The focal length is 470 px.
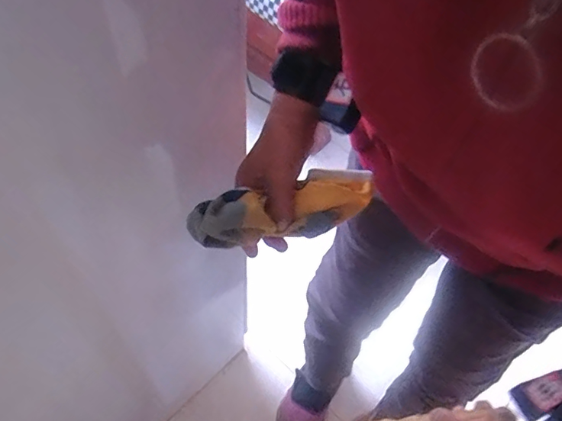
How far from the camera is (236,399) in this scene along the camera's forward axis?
3.357ft

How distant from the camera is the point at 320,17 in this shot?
38.2 cm

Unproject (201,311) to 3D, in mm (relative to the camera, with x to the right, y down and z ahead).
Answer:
(-173, 220, 1011)

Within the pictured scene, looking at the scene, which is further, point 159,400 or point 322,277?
point 159,400

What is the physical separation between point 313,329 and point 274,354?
16.9cm

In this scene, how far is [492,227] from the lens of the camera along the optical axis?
247mm

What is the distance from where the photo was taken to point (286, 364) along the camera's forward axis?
1010mm

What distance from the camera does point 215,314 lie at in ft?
3.43

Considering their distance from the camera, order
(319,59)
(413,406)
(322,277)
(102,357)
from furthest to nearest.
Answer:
1. (413,406)
2. (102,357)
3. (322,277)
4. (319,59)

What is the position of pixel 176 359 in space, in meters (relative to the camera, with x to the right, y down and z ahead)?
(-0.217, 0.309, 0.964)

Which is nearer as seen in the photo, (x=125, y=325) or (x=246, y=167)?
(x=246, y=167)

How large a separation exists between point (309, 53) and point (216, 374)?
2.705ft

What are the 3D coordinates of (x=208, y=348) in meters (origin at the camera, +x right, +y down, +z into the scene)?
(-0.159, 0.305, 1.025)

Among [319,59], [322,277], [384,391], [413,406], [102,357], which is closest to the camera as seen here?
[319,59]

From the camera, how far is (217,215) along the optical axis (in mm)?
395

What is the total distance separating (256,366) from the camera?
1.06 metres

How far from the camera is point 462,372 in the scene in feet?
2.18

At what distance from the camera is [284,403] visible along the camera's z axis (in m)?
0.98

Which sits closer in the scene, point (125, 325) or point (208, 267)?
point (125, 325)

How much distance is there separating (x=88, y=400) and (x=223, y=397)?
0.30 metres

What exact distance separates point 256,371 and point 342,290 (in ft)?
1.62

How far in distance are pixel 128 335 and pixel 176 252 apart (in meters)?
0.18

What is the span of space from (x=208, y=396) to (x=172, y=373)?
10.8cm
